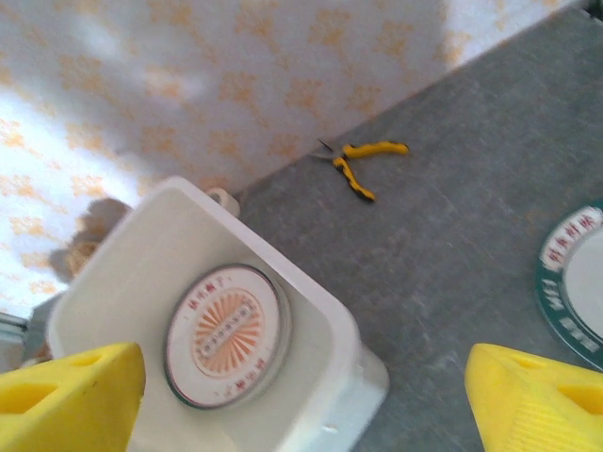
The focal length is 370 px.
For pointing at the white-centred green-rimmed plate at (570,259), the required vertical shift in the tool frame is down.
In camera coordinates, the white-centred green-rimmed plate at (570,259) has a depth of 0.354 meters.
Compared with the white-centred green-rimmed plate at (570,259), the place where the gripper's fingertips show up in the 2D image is lower.
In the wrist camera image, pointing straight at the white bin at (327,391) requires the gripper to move down.
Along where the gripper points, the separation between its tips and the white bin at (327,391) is 0.094 meters.
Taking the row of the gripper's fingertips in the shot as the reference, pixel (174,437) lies below it.
